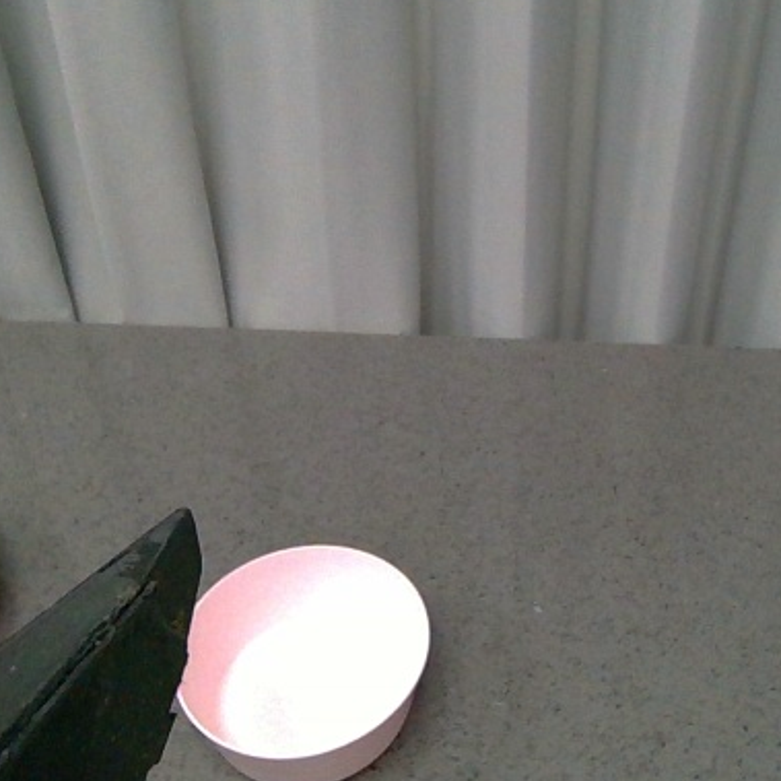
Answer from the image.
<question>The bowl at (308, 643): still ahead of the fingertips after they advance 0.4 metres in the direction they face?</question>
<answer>No</answer>
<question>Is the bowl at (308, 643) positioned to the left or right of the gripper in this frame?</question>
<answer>Left</answer>
